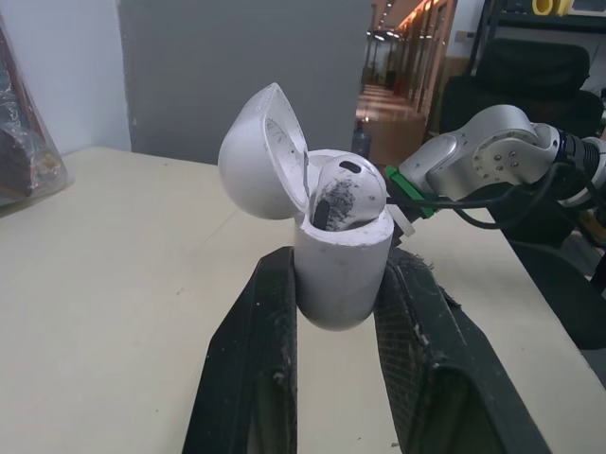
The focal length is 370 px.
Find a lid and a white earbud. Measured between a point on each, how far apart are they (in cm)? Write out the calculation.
Lid: pixel (263, 148), depth ≈ 6.8 cm
White earbud: pixel (350, 200), depth ≈ 7.2 cm
Difference across the image ≈ 1.9 cm
Depth difference = 7.2 - 6.8 = 0.4 cm
Total distance = sqrt(difference across the image^2 + depth difference^2) = sqrt(1.9^2 + 0.4^2) = 1.9 cm
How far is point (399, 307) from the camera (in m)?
0.070
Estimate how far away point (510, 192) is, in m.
0.323
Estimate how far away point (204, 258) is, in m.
0.400
